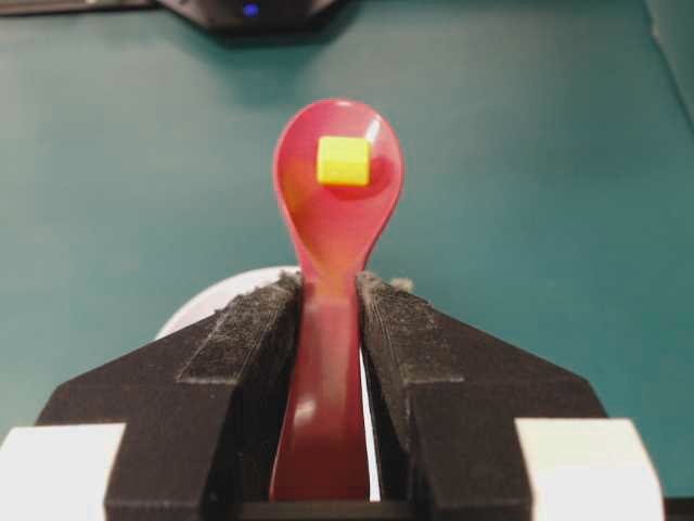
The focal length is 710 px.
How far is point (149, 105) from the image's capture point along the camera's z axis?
0.585 m

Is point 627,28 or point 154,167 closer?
point 154,167

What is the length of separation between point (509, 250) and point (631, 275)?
0.086m

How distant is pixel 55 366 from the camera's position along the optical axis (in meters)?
0.449

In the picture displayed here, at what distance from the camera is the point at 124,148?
55.7 cm

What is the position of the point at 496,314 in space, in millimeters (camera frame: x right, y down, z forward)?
(104, 29, 475)

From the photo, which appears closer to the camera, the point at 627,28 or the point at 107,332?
the point at 107,332

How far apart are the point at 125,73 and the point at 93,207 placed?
0.489 ft

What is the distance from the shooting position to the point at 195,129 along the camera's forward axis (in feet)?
1.871

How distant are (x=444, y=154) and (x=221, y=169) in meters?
0.175

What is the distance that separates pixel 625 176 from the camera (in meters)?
0.549

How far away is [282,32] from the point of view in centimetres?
63.7

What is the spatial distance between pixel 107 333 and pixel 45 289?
0.060 metres

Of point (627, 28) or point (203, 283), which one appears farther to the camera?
point (627, 28)

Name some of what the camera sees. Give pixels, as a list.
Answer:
- block (344, 160)

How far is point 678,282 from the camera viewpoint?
1.613 ft

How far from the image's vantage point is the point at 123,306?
47.5cm

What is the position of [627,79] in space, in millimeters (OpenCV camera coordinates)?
(248, -166, 614)
